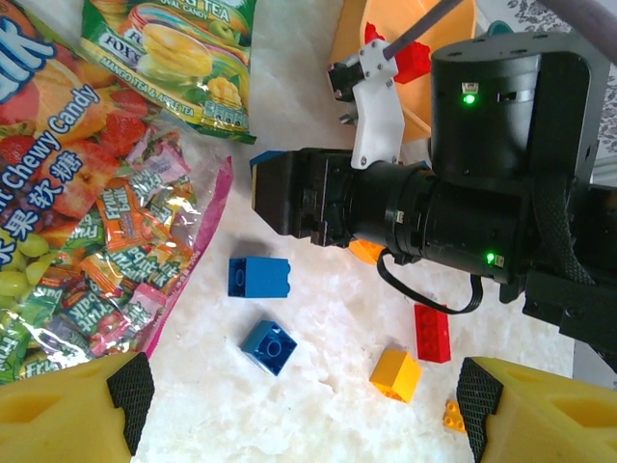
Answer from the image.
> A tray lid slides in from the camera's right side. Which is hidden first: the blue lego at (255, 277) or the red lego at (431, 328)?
the red lego
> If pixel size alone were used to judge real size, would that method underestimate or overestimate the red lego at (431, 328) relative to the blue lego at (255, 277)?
underestimate
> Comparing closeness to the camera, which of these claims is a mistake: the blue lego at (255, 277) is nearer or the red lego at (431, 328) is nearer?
the red lego is nearer
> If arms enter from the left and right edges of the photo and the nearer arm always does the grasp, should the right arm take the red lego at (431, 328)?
yes
